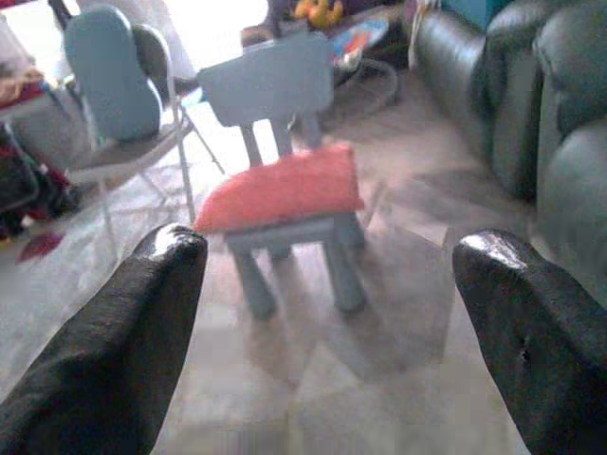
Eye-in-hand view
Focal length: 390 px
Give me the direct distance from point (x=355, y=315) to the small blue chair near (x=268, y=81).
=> 63 cm
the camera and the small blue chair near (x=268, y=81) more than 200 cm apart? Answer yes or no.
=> No
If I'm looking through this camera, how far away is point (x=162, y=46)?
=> 129 cm
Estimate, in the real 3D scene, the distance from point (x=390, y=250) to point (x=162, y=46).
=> 100 cm
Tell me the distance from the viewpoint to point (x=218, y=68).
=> 98 cm
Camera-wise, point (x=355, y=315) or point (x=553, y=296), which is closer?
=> Point (x=553, y=296)
